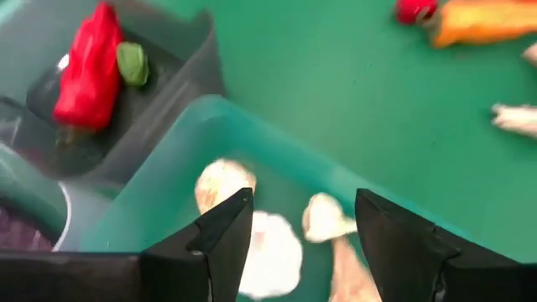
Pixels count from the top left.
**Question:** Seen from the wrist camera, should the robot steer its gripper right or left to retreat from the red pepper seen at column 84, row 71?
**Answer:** Right

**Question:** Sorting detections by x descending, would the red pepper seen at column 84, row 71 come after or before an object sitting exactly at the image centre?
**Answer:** After

